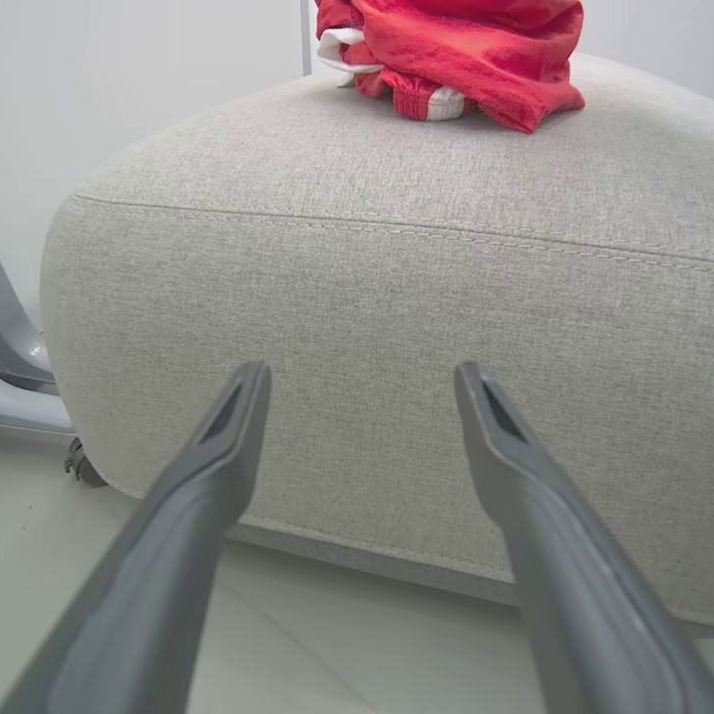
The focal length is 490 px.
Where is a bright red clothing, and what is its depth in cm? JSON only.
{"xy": [476, 39], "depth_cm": 27.4}
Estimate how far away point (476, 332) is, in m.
0.230
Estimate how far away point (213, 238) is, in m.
0.253
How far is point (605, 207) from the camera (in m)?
0.229
